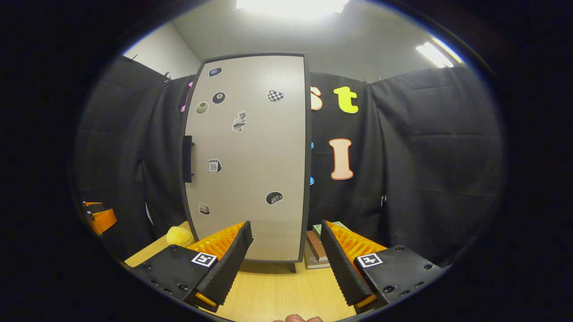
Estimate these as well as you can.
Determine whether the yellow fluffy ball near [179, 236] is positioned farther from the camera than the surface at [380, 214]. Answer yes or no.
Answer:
no
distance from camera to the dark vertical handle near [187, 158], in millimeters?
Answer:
325 mm
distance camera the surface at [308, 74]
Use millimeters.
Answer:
356 mm
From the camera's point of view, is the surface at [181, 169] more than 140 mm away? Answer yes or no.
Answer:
yes
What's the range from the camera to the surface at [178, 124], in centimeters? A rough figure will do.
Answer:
81 cm
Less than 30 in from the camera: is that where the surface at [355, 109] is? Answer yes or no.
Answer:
no
